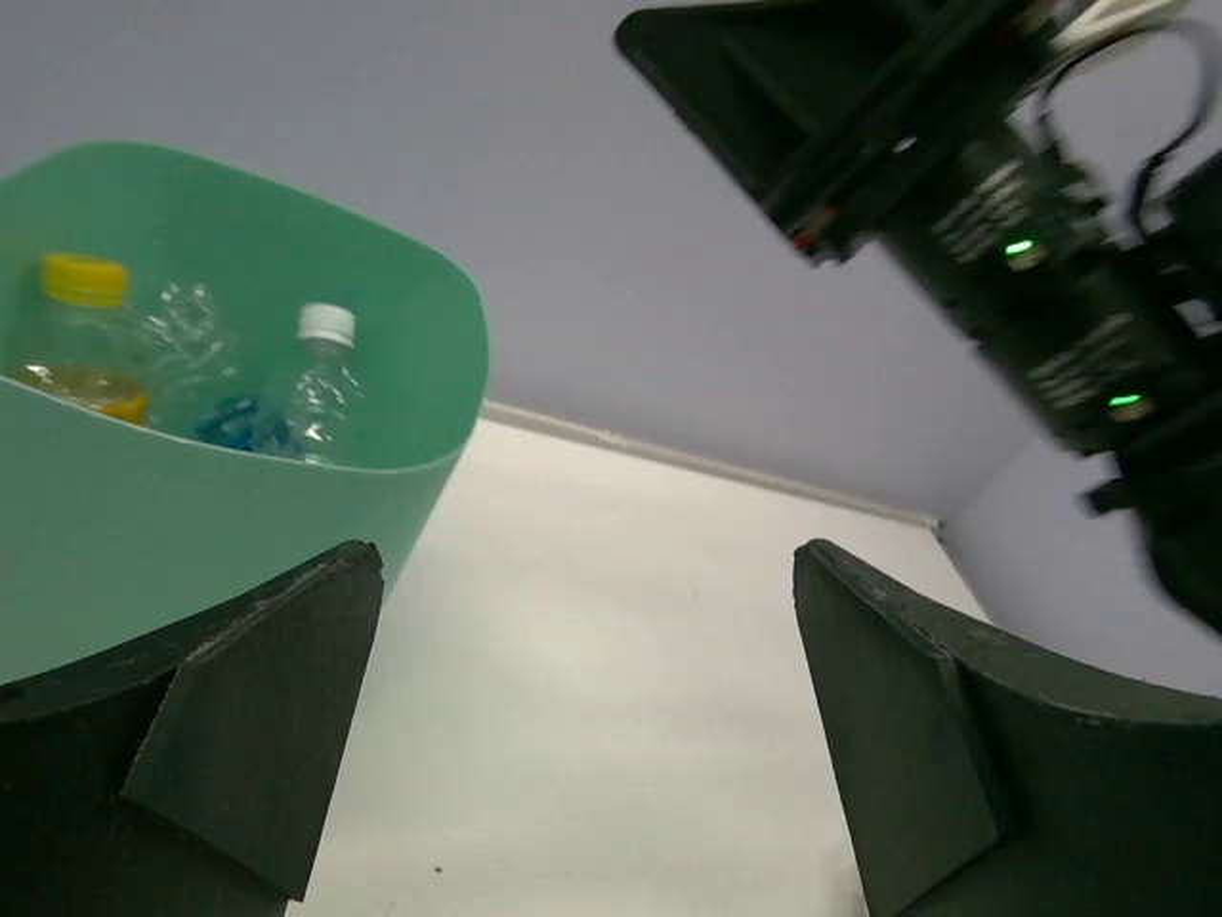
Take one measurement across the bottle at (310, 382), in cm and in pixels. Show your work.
Physical span: about 4.6 cm
Opposite edges: (276, 378), (359, 389)
Span in the image = sqrt((359 - 276)^2 + (389 - 378)^2) = 84 px
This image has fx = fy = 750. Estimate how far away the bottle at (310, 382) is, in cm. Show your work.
Distance from the camera = focal length * physical span / span in the image = 750 * 4.6 / 84 = 41.1 cm
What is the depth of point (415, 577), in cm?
57.5
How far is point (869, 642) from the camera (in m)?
0.107
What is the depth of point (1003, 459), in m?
1.028
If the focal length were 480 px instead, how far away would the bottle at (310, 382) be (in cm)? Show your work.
Distance from the camera = focal length * physical span / span in the image = 480 * 4.6 / 84 = 26.3 cm
